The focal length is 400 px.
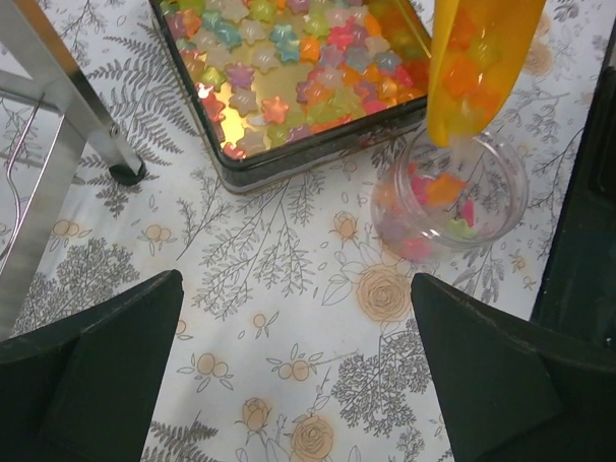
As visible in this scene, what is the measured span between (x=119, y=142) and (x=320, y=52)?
0.171 metres

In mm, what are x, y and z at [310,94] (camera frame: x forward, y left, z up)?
(300, -2, 102)

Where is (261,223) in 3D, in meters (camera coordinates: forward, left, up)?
(0.282, 0.033, 0.005)

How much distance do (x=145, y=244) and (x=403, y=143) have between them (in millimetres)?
206

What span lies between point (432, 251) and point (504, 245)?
81 millimetres

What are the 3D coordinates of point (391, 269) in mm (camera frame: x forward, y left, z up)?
(288, -60, -28)

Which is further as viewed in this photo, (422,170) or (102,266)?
(422,170)

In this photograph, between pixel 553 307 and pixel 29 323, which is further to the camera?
pixel 553 307

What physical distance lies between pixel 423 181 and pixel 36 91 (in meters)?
0.259

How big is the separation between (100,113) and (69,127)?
25mm

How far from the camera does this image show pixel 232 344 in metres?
0.258

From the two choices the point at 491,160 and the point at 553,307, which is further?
the point at 491,160

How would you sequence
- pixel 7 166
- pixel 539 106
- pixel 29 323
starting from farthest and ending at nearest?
pixel 539 106 → pixel 7 166 → pixel 29 323

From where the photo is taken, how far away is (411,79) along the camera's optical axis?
12.30 inches

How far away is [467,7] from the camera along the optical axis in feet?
0.687

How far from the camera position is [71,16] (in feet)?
0.991

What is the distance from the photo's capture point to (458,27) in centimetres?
21.6

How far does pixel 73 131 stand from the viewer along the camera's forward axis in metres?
0.214

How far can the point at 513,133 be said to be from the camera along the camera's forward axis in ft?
1.096

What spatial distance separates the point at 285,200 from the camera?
0.289 metres

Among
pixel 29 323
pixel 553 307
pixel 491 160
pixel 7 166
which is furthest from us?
pixel 491 160

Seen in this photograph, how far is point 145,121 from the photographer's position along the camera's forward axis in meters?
0.289

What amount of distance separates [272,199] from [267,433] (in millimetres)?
155
